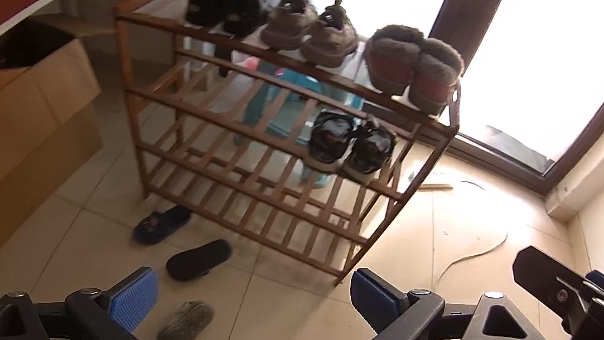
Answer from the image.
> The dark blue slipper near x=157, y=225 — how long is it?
I make the dark blue slipper near x=157, y=225 about 19.8 cm.
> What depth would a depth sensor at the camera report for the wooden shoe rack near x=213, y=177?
It's about 91.5 cm away.
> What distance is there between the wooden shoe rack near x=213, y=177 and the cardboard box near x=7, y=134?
Best guess: 60.4 cm.
